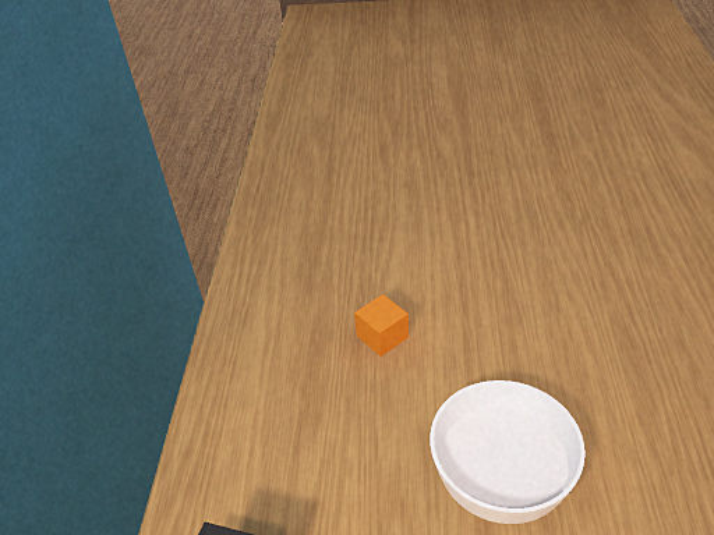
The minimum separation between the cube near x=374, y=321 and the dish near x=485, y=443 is 7.4 cm.
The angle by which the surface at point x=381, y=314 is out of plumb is 90°.
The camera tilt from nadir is 47°.
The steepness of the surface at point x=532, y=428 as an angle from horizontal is 0°.
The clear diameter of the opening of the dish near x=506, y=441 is 9.1 cm.
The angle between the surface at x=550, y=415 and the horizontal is 77°.
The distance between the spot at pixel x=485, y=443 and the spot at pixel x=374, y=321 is 12.0 cm.
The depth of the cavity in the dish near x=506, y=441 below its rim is 2.1 cm.
